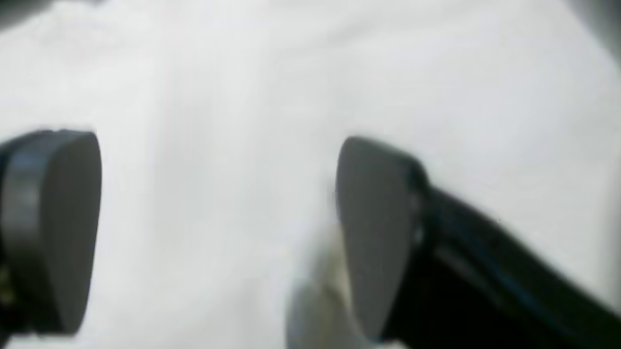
(1) What's the distance between the cream cloth at pixel (213, 55) and the point at (153, 233)?
a. 4.3 inches b. 0.5 inches c. 2.1 inches d. 1.0 inches
Solution: a.
(2) The point at (544, 3) and the point at (135, 27): which of them is farther from the lens?
a. the point at (544, 3) b. the point at (135, 27)
Solution: b.
(3) Less than 6 inches between the lens and the cream cloth at pixel (213, 55)?
a. Yes b. No
Solution: b.
